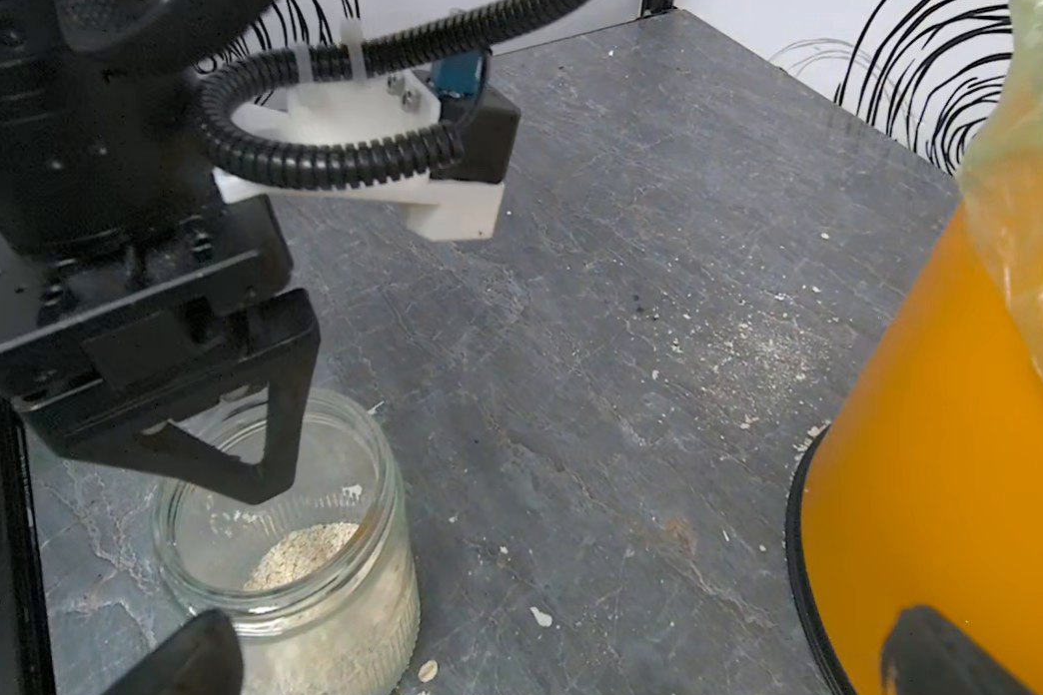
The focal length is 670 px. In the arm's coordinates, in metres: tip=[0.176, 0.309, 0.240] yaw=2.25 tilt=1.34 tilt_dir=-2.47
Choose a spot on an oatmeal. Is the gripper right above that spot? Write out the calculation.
Oatmeal: pixel (306, 553)
Going straight down, the gripper lands: below the picture
Gap right in the picture: about -0.083 m
Gap up in the picture: about 0.071 m
Picture right, in the arm's axes = (cos(yaw), sin(yaw)) = (cos(2.25), sin(2.25)) = (-0.628, 0.778)
Picture up, in the arm's axes = (-sin(yaw), cos(yaw)) = (-0.778, -0.628)
Move = gap right * picture right + gap up * picture up = -0.083 * (-0.628, 0.778) + 0.071 * (-0.778, -0.628) = (-0.003, -0.109) m
New position = tip + move = (0.176, 0.309) + (-0.003, -0.109) = (0.173, 0.200) m
Distance to move = sqrt((-0.003)^2 + (-0.109)^2) = 0.109 m
Lined up (within 0.02 m)? 0.109 >= 0.02, so no
